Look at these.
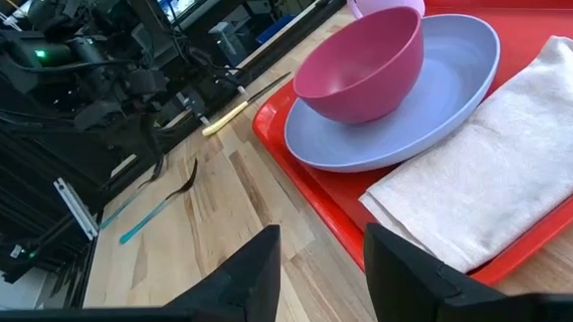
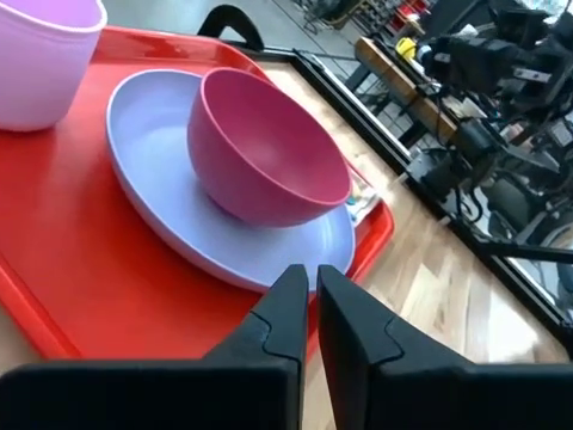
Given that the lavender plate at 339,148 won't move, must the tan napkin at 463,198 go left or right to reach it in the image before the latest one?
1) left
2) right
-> 1)
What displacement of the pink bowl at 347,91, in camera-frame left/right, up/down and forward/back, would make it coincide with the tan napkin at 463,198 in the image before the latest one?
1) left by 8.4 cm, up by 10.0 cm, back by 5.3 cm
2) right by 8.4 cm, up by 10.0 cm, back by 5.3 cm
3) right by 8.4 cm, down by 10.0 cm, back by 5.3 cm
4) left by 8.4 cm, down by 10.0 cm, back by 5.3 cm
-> 3)
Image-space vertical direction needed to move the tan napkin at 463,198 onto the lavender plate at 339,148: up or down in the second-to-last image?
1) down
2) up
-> 2)
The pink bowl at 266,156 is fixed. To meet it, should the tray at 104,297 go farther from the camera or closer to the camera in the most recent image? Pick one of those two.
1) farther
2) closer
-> 1)
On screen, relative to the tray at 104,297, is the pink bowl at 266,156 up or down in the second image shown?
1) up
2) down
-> 1)
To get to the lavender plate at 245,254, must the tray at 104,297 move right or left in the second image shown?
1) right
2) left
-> 1)
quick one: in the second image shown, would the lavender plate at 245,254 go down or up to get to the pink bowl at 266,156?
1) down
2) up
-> 2)
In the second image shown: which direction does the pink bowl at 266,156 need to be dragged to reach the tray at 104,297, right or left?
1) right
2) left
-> 2)
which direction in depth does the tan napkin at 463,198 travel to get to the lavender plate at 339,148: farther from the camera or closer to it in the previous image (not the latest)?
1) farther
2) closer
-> 1)
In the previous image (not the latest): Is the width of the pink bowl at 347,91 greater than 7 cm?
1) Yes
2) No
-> 1)
